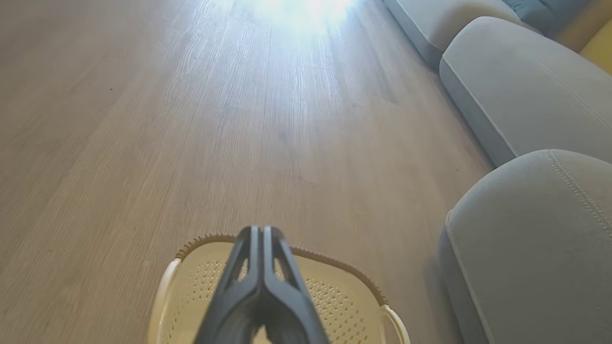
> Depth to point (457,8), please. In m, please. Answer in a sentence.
Point (457,8) sits about 1.71 m away.
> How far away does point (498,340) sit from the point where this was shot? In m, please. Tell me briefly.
Somewhere near 0.54 m.
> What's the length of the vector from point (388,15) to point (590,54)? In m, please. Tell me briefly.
Around 1.13 m.
